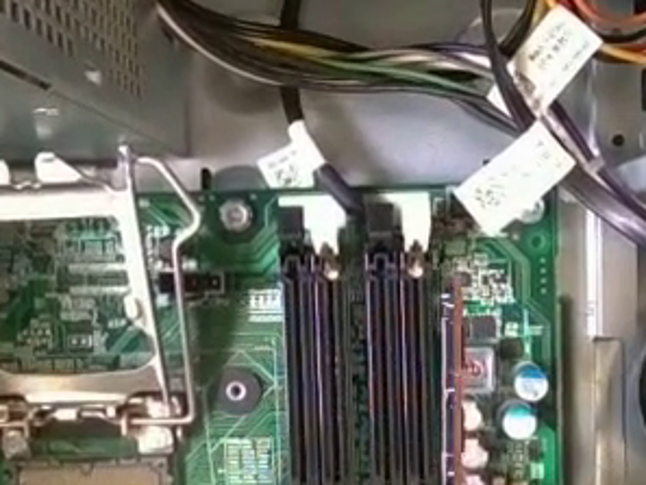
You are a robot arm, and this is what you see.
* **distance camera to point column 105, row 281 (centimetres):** 21.7
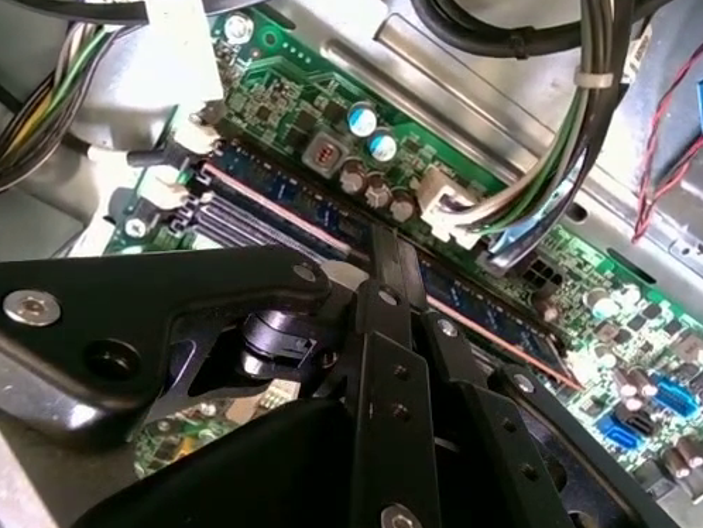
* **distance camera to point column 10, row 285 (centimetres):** 7.2
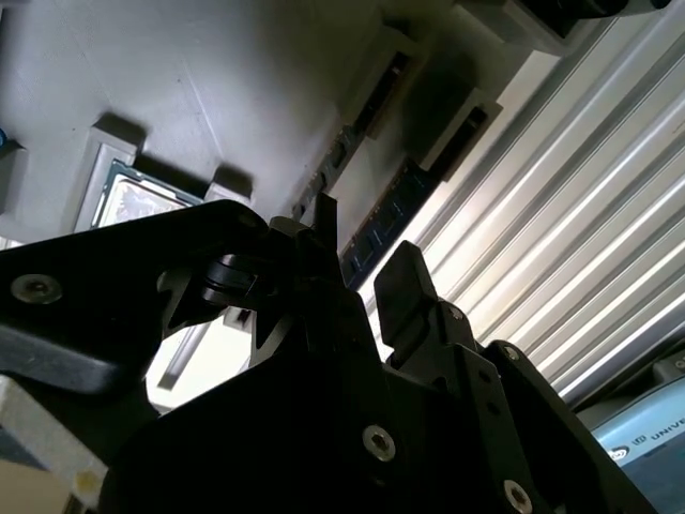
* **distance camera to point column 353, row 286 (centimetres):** 19.6
